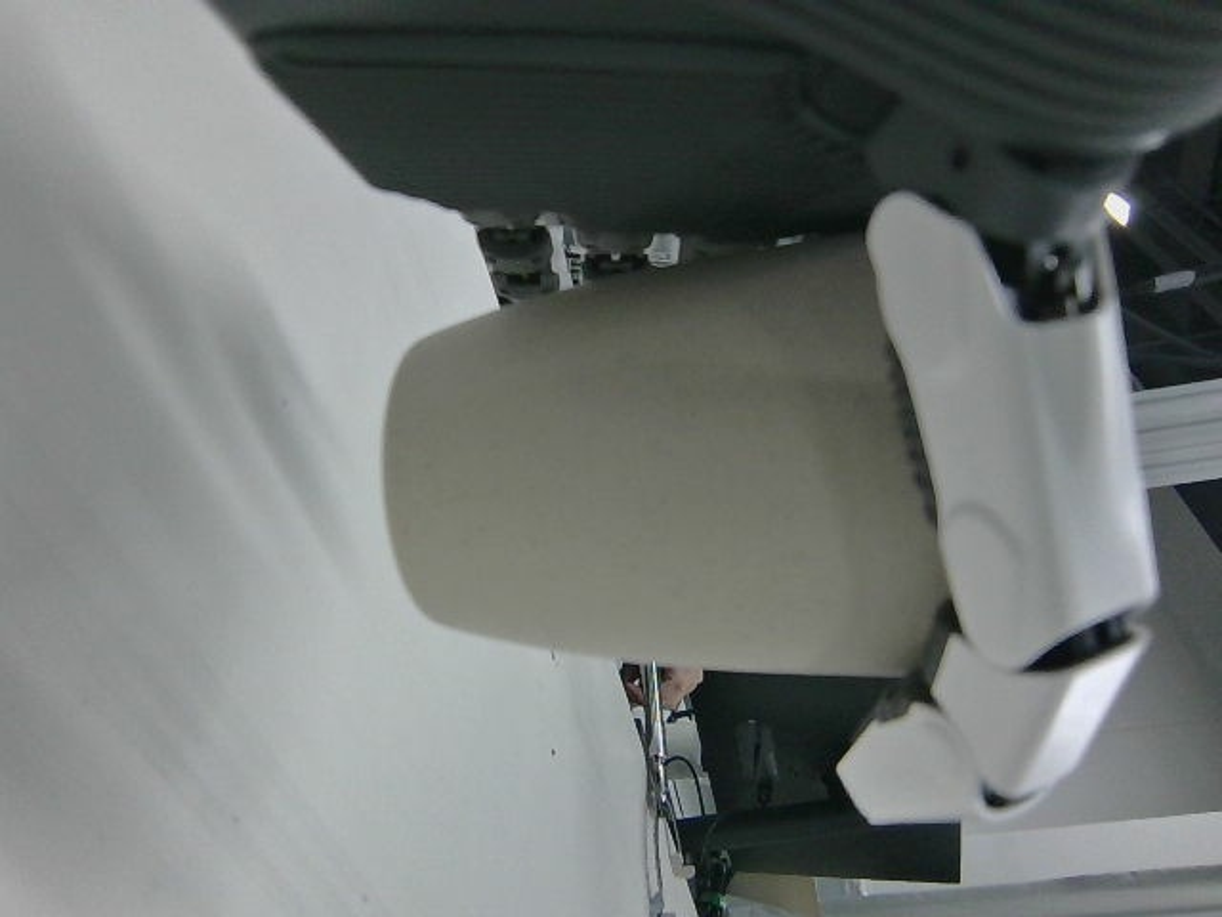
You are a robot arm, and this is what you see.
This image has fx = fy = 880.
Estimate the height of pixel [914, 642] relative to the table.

16.4 centimeters

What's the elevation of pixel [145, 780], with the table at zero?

0.0 centimeters

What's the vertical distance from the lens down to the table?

15.0 centimeters

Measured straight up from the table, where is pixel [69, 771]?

0.0 centimeters

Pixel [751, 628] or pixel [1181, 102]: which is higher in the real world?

Pixel [1181, 102]

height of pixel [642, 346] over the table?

13.7 centimeters

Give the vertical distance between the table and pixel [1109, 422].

17.8 centimeters

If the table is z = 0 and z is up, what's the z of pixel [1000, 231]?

17.1 centimeters

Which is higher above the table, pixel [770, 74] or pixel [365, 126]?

Pixel [770, 74]

